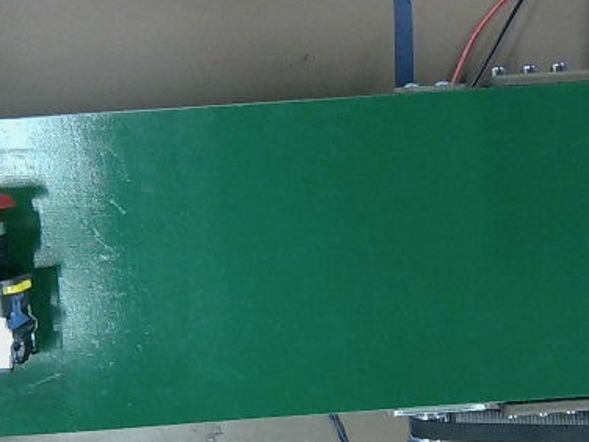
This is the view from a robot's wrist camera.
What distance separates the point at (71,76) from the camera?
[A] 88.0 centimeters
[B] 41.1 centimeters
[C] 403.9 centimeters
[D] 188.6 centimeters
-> B
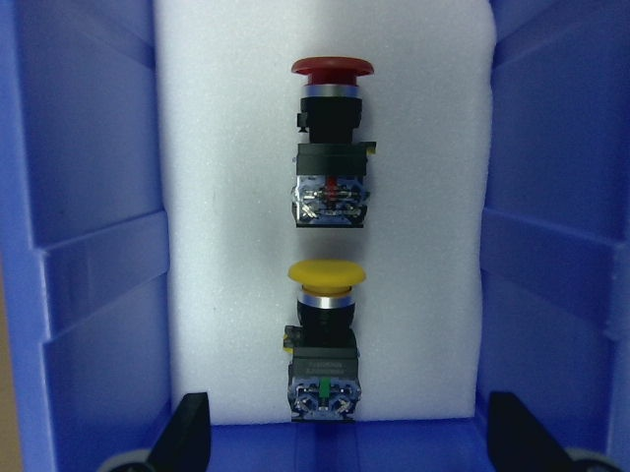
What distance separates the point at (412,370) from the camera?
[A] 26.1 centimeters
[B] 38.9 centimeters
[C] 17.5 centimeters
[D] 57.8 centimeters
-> A
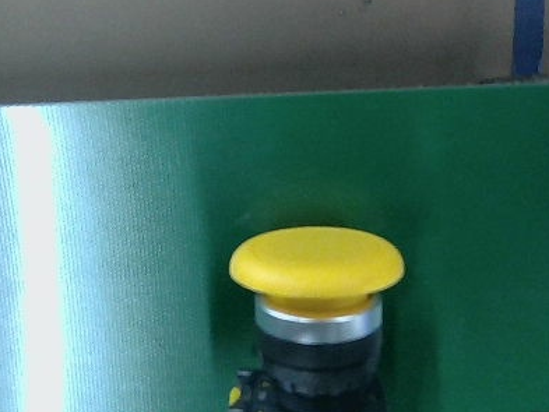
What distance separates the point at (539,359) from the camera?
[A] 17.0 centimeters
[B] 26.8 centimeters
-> A
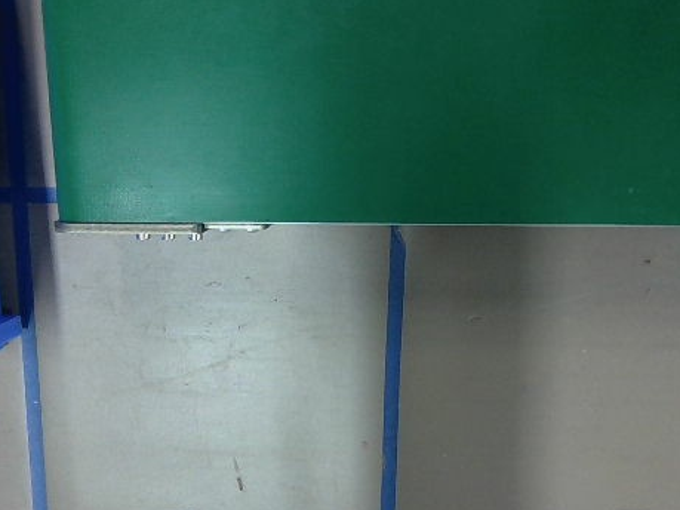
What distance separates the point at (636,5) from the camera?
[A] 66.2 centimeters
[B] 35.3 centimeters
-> B
